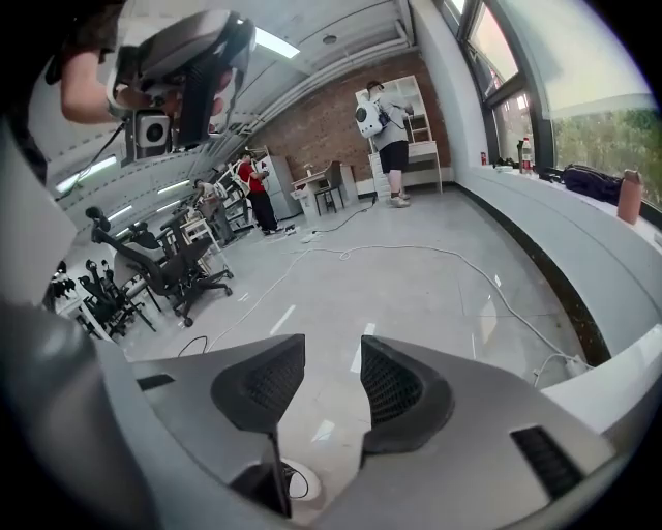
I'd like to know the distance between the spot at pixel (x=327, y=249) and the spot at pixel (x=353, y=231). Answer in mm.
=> About 377 millimeters, straight-line.
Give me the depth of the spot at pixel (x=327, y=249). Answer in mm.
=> 1326 millimeters from the camera.
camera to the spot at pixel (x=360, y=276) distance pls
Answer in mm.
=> The camera is 856 millimeters from the spot at pixel (x=360, y=276).
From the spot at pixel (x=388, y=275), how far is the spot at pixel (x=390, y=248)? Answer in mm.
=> My estimate is 294 millimeters.
